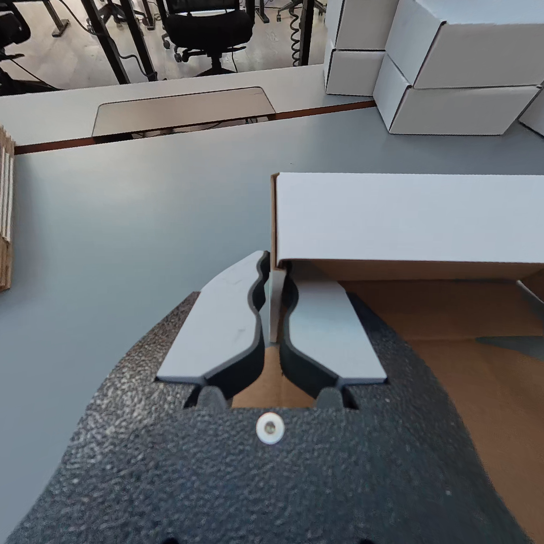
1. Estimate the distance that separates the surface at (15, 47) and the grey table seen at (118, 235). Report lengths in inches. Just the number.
158.4
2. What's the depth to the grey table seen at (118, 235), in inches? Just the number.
8.6
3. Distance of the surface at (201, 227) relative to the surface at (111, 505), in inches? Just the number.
8.1
